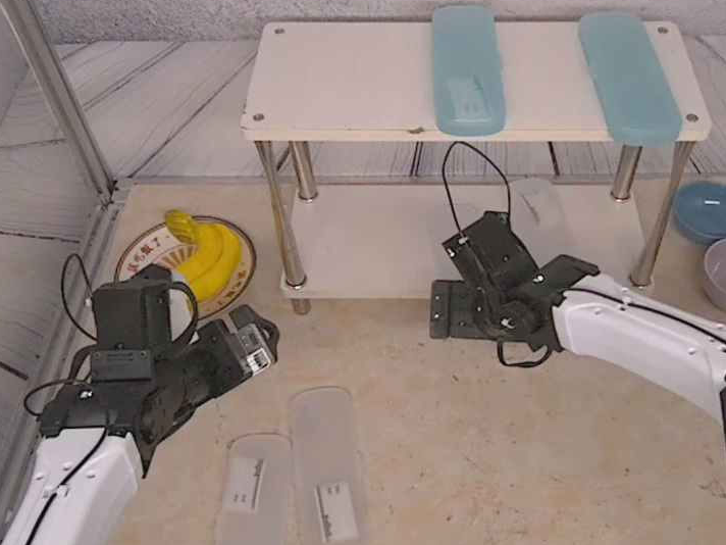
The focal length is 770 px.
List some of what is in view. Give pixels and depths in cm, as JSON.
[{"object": "blue ceramic bowl", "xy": [707, 212], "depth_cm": 116.9}, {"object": "yellow toy banana bunch", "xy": [210, 260], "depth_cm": 106.5}, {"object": "decorated round plate", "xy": [154, 246], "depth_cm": 114.5}]
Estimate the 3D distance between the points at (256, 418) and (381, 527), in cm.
21.4
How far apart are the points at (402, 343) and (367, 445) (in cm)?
15.4
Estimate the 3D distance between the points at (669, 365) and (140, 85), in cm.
88.2
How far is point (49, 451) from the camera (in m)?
0.540
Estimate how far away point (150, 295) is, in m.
0.653
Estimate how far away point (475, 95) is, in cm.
81.8
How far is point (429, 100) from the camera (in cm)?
82.4
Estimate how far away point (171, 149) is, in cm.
123.4
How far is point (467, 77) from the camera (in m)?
0.835
